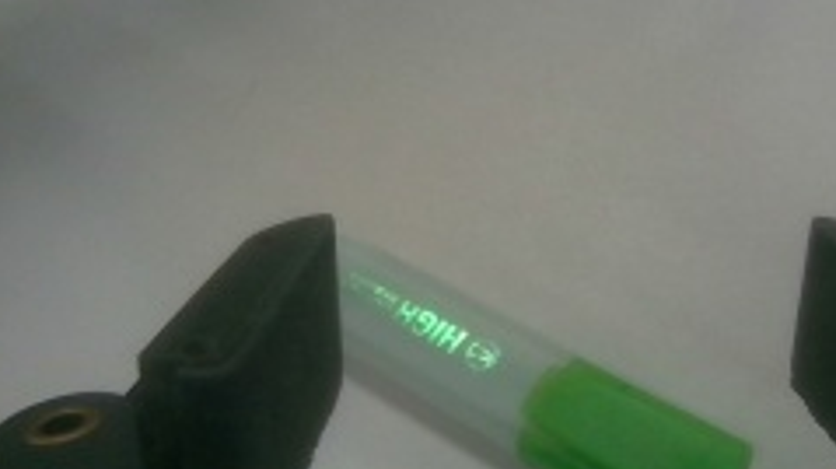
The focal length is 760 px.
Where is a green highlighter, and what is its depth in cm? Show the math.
Position in the image: (589, 432)
Opposite edges: (498, 443), (550, 344)
Size in pixels = sqrt((550 - 498)^2 + (443 - 344)^2) = 112 px
Actual size ≈ 2.3 cm
Depth = focal length * actual size / size in pixels = 760 * 2.3 / 112 = 15.6 cm
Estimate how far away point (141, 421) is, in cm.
6.6
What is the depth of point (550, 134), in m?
0.225
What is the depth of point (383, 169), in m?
0.232
